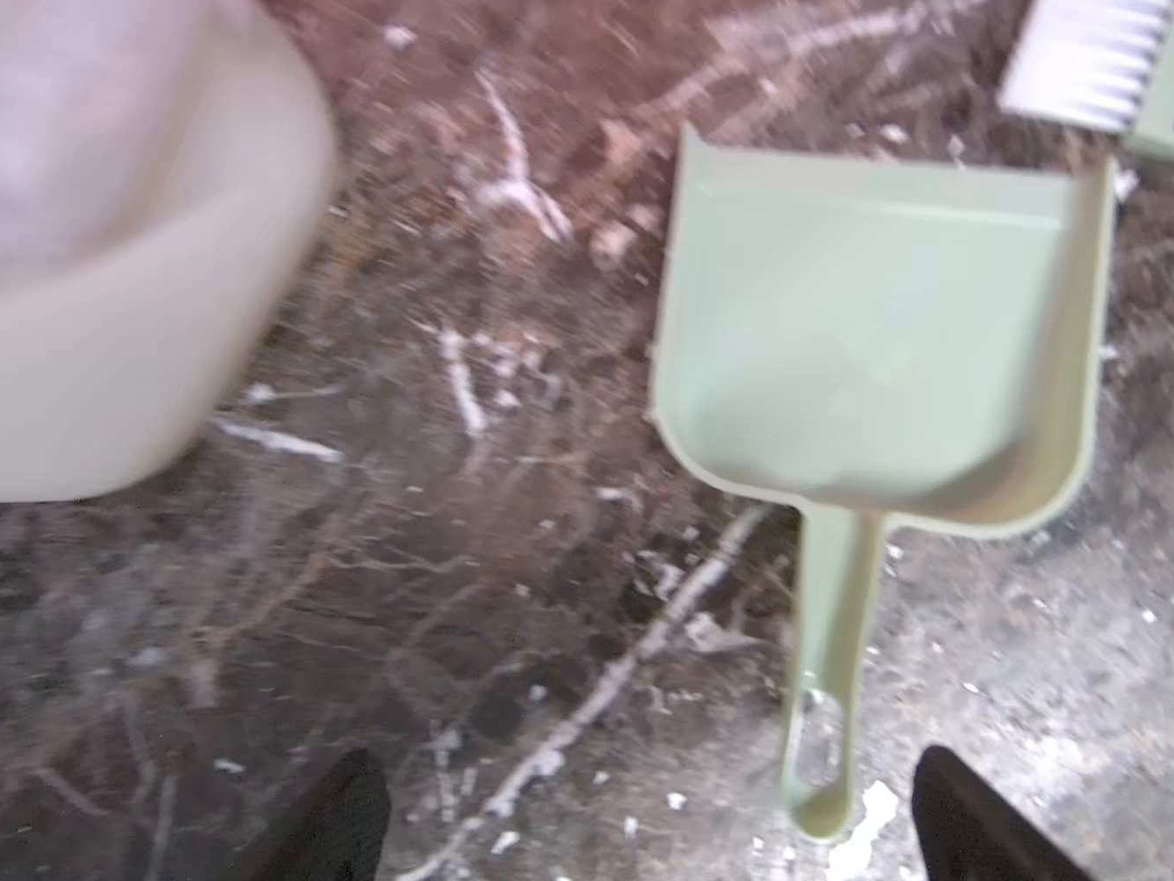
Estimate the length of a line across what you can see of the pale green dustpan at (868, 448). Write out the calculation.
Real size ≈ 19.8 cm
Opposite edges: (833, 842), (894, 162)
Size in pixels = sqrt((894 - 833)^2 + (842 - 162)^2) = 683 px
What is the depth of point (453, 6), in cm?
23.0
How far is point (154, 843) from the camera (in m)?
0.21
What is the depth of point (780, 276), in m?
0.20
